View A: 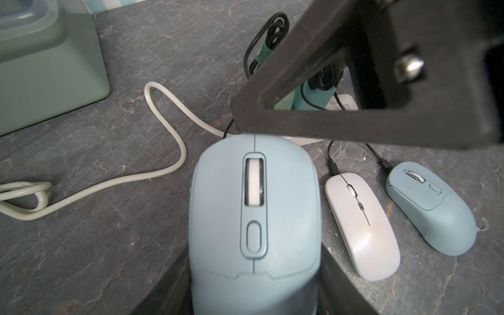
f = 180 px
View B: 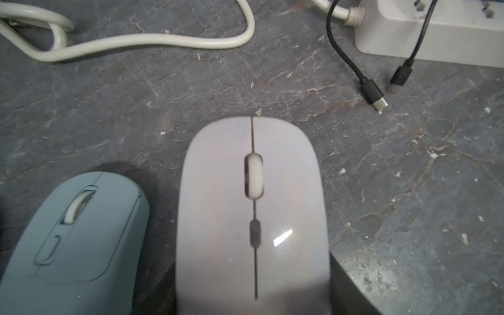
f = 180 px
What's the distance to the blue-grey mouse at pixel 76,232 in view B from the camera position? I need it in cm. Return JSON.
{"answer_cm": 9.0}

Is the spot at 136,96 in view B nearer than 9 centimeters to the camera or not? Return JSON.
{"answer": false}

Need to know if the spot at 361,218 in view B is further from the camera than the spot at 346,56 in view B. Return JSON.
{"answer": false}

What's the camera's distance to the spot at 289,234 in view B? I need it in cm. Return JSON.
{"answer_cm": 6.1}

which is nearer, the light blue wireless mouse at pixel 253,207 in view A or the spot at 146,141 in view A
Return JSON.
{"answer": "light blue wireless mouse at pixel 253,207 in view A"}

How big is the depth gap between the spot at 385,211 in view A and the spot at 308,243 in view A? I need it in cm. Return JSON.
{"answer_cm": 15.6}

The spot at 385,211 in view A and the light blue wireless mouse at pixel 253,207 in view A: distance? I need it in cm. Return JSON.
{"answer_cm": 23.3}

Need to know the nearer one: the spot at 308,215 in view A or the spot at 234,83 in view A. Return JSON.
{"answer": "spot at 308,215 in view A"}

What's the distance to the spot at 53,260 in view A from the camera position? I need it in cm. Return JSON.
{"answer_cm": 18.6}

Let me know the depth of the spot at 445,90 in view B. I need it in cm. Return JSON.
{"answer_cm": 14.5}

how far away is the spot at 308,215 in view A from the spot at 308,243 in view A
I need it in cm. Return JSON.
{"answer_cm": 1.0}

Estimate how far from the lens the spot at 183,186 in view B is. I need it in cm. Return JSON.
{"answer_cm": 6.6}

